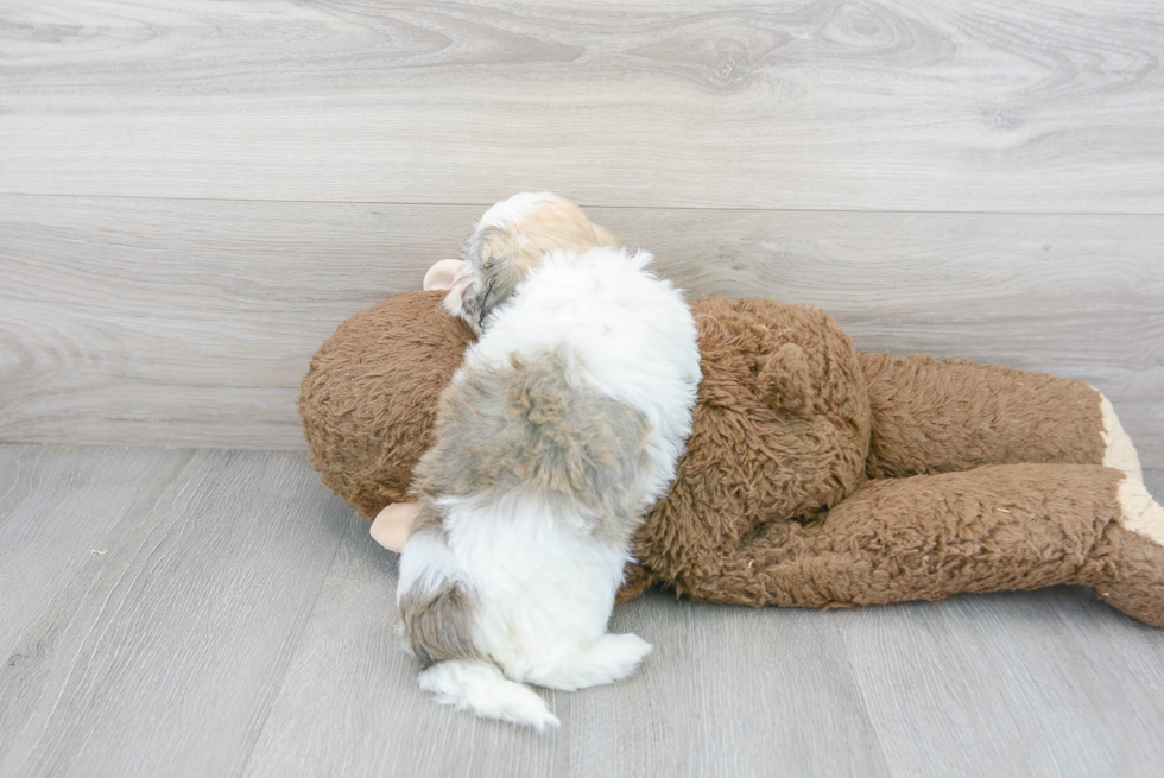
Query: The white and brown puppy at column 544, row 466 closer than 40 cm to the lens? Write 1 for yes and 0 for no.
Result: 0
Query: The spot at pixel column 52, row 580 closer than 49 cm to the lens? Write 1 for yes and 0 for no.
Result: 0
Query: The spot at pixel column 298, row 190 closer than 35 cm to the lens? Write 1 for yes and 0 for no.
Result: 0
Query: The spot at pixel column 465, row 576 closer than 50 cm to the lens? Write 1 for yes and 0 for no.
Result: 0
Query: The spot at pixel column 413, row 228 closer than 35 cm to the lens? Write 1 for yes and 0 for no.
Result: 0
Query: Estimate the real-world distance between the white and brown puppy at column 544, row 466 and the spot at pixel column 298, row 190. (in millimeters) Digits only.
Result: 300
